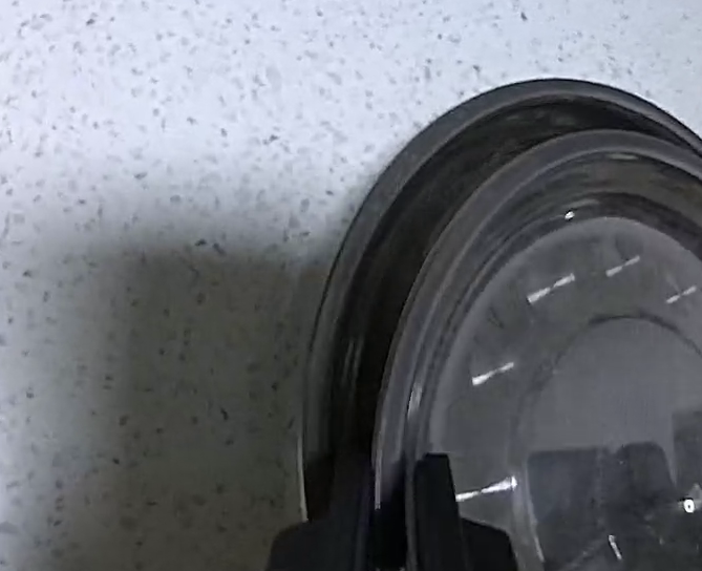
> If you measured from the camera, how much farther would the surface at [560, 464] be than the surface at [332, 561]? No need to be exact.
69 mm.
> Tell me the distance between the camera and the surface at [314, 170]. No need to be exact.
161 mm.
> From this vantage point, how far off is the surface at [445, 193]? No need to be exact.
144 mm.
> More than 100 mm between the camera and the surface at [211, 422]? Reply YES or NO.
YES.
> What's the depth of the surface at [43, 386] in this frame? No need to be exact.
125 mm.
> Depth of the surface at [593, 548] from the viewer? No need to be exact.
154 mm.
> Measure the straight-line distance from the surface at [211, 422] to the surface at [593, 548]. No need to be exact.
105 mm.
